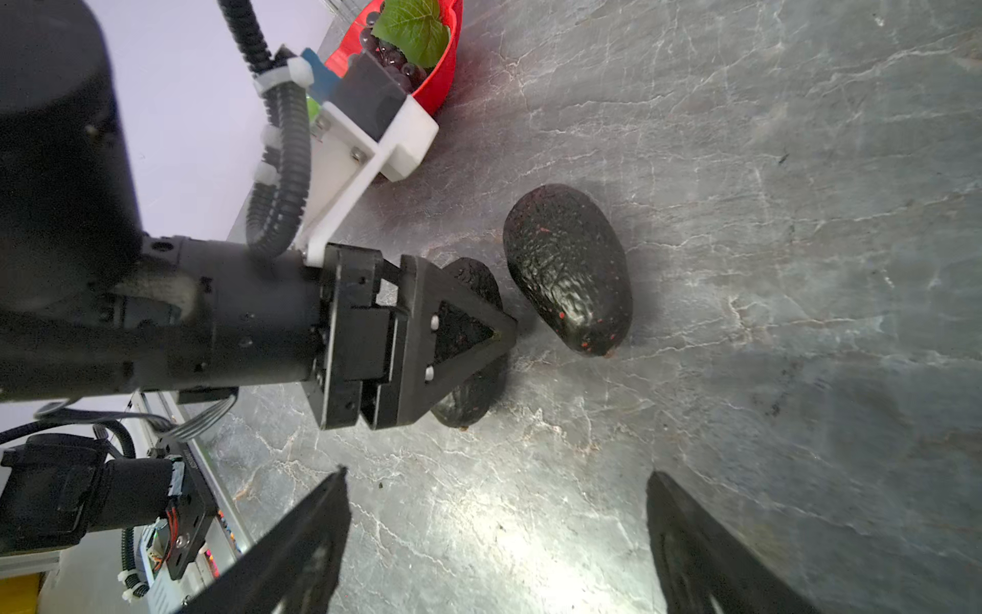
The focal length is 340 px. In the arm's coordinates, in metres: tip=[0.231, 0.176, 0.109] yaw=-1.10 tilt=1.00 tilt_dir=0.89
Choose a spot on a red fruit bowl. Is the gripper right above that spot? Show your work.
Red fruit bowl: at (431, 92)
Spot straight below the gripper: (598, 476)
Offset right in the picture ≈ -0.099 m
Offset up in the picture ≈ 0.282 m
Picture right, in the arm's axes = (cos(yaw), sin(yaw)) = (cos(-1.10), sin(-1.10)) = (0.454, -0.891)
Picture up, in the arm's axes = (-sin(yaw), cos(yaw)) = (0.891, 0.454)
Move = offset right × picture right + offset up × picture up = -0.099 × (0.454, -0.891) + 0.282 × (0.891, 0.454) = (0.206, 0.216) m
New position = tip + move = (0.231, 0.176) + (0.206, 0.216) = (0.437, 0.392) m
Distance to move = √(0.206² + 0.216²) = 0.298 m
Lined up (within 0.02 m)? 0.298 ≥ 0.02, so no
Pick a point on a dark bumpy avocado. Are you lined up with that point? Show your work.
Dark bumpy avocado: at (567, 263)
Spot straight below the gripper: (598, 476)
Offset right in the picture ≈ 0.013 m (measured in the arm's xy plane; from this camera angle, the point appears left of the landing spot)
Offset up in the picture ≈ 0.084 m
Picture right, in the arm's axes = (cos(yaw), sin(yaw)) = (cos(-1.10), sin(-1.10)) = (0.454, -0.891)
Picture up, in the arm's axes = (-sin(yaw), cos(yaw)) = (0.891, 0.454)
Move = offset right × picture right + offset up × picture up = 0.013 × (0.454, -0.891) + 0.084 × (0.891, 0.454) = (0.081, 0.027) m
New position = tip + move = (0.231, 0.176) + (0.081, 0.027) = (0.312, 0.203) m
Distance to move = √(0.081² + 0.027²) = 0.085 m
Lined up (within 0.02 m)? 0.085 ≥ 0.02, so no
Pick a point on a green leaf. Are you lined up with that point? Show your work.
Green leaf: at (410, 26)
Spot straight below the gripper: (598, 476)
Offset right in the picture ≈ -0.123 m
Offset up in the picture ≈ 0.370 m
Picture right, in the arm's axes = (cos(yaw), sin(yaw)) = (cos(-1.10), sin(-1.10)) = (0.454, -0.891)
Picture up, in the arm's axes = (-sin(yaw), cos(yaw)) = (0.891, 0.454)
Move = offset right × picture right + offset up × picture up = -0.123 × (0.454, -0.891) + 0.370 × (0.891, 0.454) = (0.274, 0.278) m
New position = tip + move = (0.231, 0.176) + (0.274, 0.278) = (0.505, 0.454) m
Distance to move = √(0.274² + 0.278²) = 0.390 m
Lined up (within 0.02 m)? 0.390 ≥ 0.02, so no
